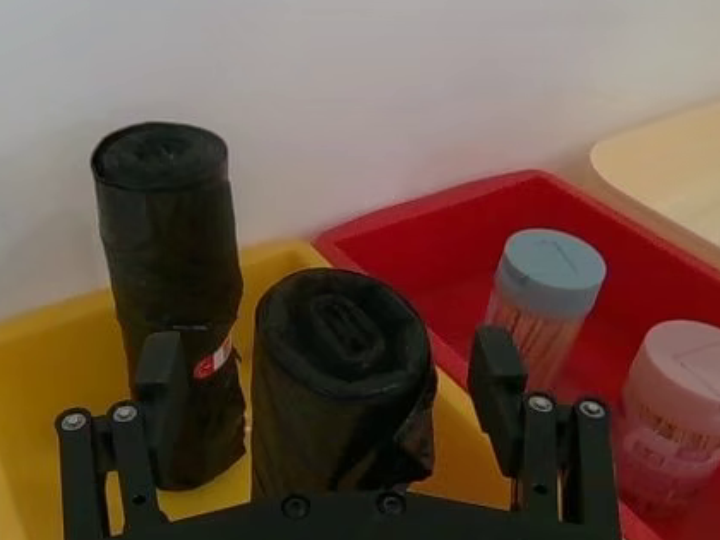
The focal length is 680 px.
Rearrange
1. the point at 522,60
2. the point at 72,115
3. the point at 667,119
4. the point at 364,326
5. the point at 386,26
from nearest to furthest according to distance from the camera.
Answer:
the point at 364,326, the point at 72,115, the point at 386,26, the point at 522,60, the point at 667,119

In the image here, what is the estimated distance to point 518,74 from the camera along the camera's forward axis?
0.407 meters

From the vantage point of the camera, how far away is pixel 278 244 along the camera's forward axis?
344 millimetres

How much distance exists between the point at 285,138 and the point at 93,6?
0.111 metres

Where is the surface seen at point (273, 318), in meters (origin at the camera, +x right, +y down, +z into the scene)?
(-0.021, 0.011, 0.159)

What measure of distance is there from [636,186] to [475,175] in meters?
0.148

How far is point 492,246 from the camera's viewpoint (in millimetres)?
437

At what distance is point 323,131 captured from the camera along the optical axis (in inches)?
13.65

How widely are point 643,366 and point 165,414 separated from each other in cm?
20.5

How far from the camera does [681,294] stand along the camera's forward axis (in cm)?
36.7

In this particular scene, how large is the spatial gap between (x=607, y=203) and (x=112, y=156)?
1.000ft

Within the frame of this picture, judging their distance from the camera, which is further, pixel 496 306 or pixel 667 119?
pixel 667 119

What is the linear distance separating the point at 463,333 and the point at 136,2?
247mm

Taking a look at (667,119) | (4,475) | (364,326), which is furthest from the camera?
(667,119)

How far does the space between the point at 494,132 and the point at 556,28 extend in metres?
0.069

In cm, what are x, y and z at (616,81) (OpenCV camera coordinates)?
(17.0, -12.6, 46.1)

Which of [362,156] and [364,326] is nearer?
[364,326]

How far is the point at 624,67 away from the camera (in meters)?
0.459

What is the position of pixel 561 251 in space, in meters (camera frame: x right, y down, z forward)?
(0.098, -0.009, 0.337)

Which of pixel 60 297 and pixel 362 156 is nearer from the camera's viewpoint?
pixel 60 297

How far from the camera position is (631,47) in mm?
453

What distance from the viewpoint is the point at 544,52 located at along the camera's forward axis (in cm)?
40.9

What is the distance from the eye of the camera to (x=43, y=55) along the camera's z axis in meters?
0.245
